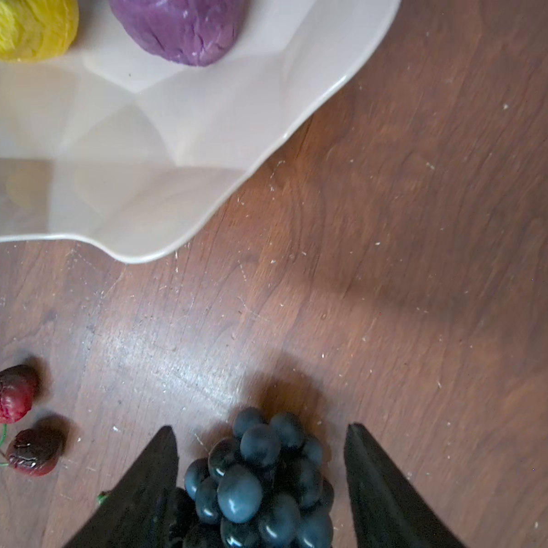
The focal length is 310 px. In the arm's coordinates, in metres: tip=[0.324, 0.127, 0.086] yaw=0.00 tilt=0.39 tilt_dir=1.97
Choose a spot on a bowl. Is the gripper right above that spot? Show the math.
Bowl: at (101, 145)
Where the gripper would land: (281, 346)
Gap right in the picture ≈ -0.094 m
Gap up in the picture ≈ 0.102 m
Picture right, in the arm's axes = (cos(yaw), sin(yaw)) = (cos(0.00), sin(0.00)) = (1.000, 0.000)
Picture up, in the arm's axes = (-sin(yaw), cos(yaw)) = (0.000, 1.000)
Move = gap right · picture right + gap up · picture up = -0.094 · (1.000, 0.000) + 0.102 · (0.000, 1.000) = (-0.094, 0.102) m
New position = tip + move = (0.324, 0.127) + (-0.094, 0.102) = (0.230, 0.229) m
Distance to move = √((-0.094)² + 0.102²) = 0.139 m
Lined up (within 0.02 m)? 0.139 ≥ 0.02, so no
